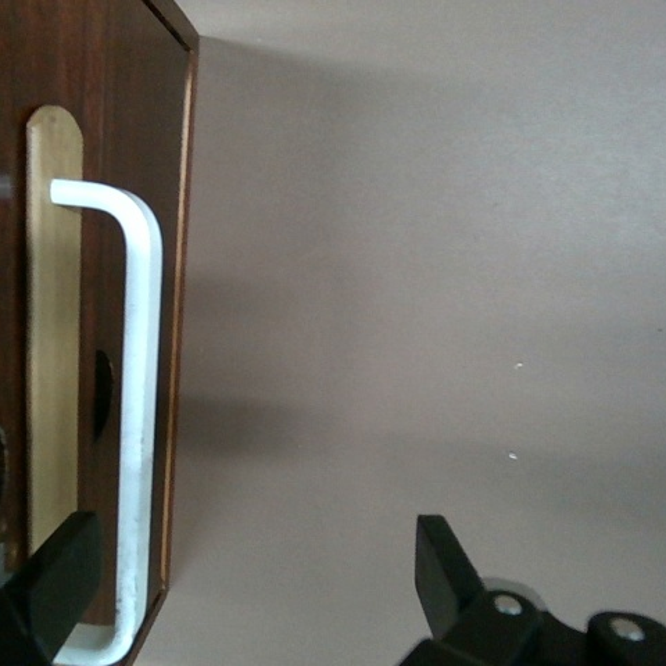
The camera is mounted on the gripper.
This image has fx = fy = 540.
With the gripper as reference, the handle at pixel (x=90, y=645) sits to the left.
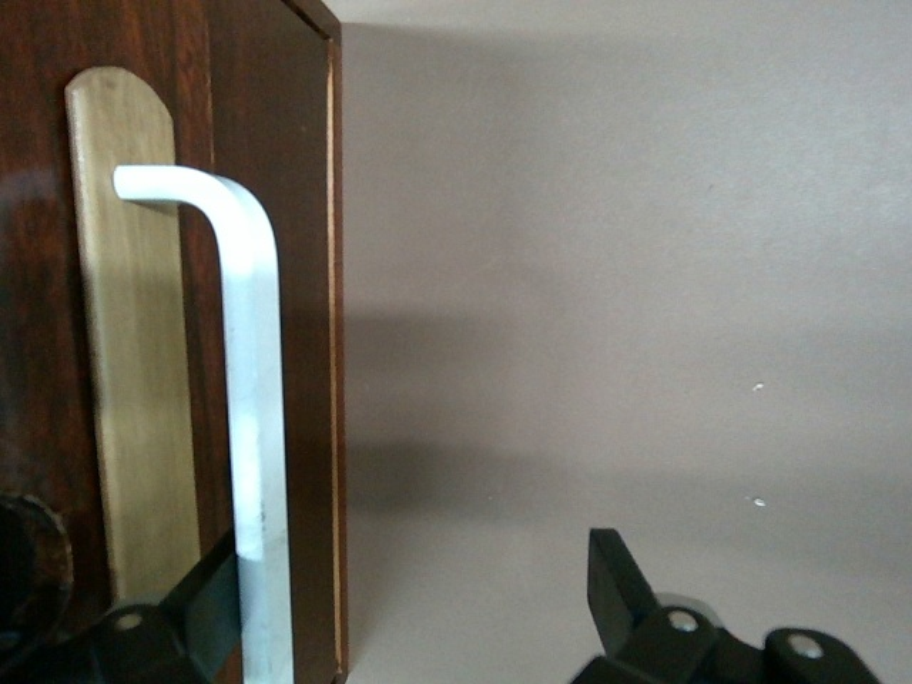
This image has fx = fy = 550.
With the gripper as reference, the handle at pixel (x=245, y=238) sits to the left.
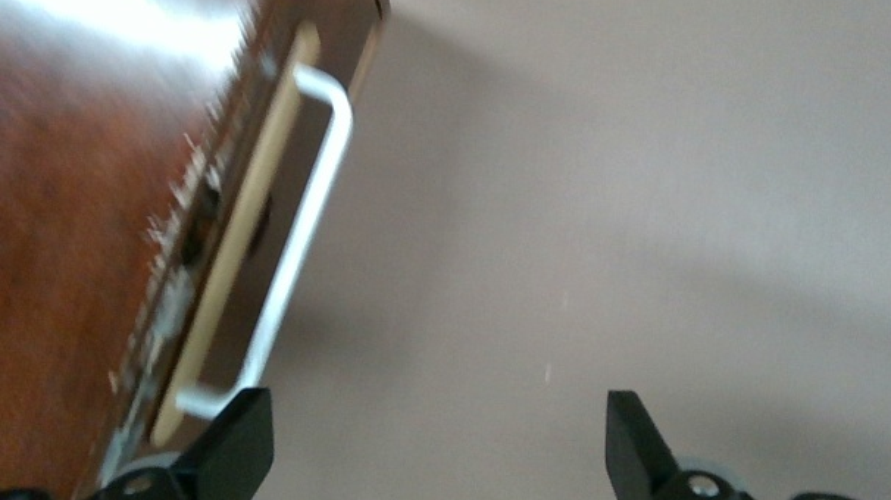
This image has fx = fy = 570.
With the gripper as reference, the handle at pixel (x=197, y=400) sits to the left.
